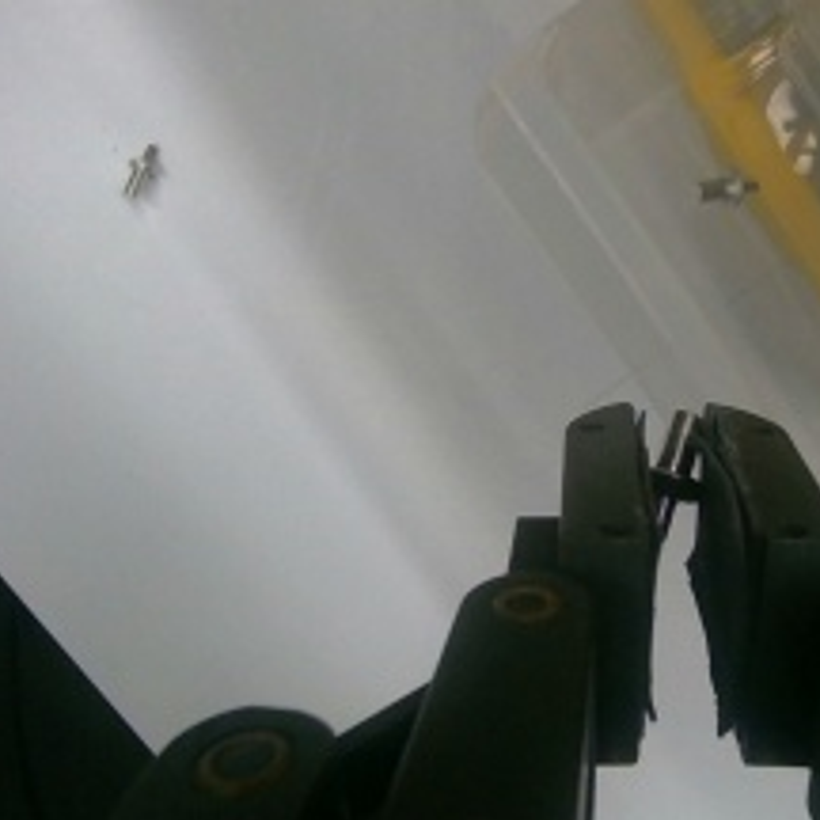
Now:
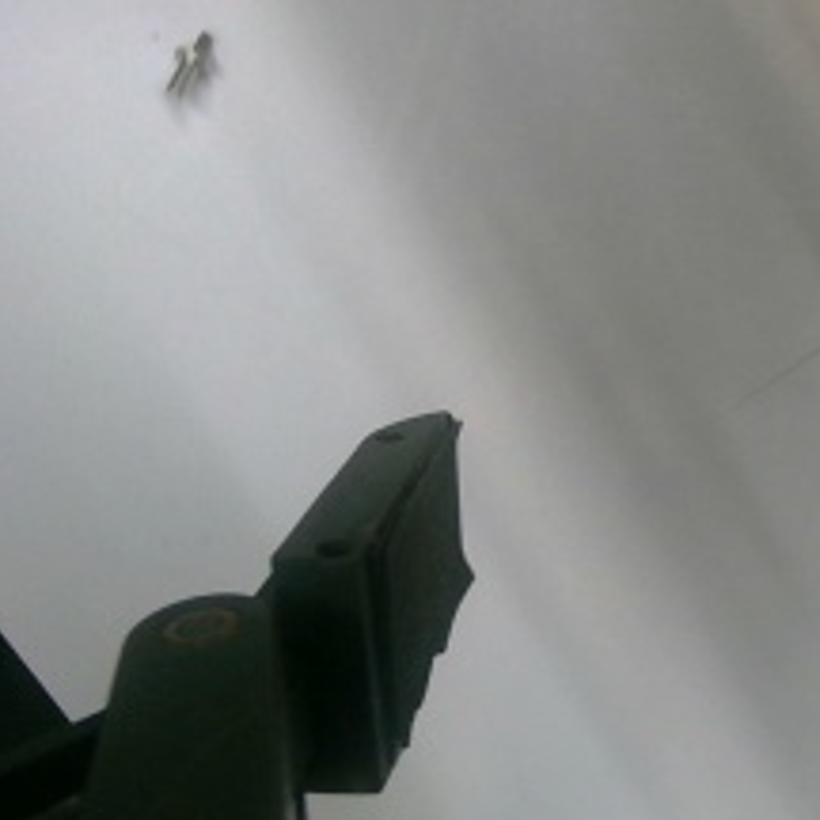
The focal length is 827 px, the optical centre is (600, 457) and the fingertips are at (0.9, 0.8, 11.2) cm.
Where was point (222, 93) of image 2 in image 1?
[167, 190]
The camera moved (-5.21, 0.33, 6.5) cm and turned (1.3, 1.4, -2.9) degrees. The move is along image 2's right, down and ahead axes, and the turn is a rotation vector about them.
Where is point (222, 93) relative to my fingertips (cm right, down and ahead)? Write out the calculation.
Same point in image 1: (167, 190)
Lens distortion: small
Corrected for the turn = (167, 190) rotated by (-1.3, -1.4, 2.9) degrees = (158, 185)
Disparity in y = 185 - 93 = 92 px
Pixels from centre = 185 - 457 = -272 px
Depth = (focal length × move down - pixels from centre × move ahead) / disparity = (827 × 0.33 - (-272) × 6.5) / 92 = (272.91 - (-1768)) / 92 = 2040.91 / 92 = 22.2 cm
Right of the camera ≈ -10.3 cm
Down from the camera ≈ -9.9 cm
Offset = (right, down, depth) - fingertips = (-10.3, -9.9, 22.2) - (0.9, 0.8, 11.2) = (-11.2, -10.7, 11.0) cm
Would closing now pinch that exact spot? no
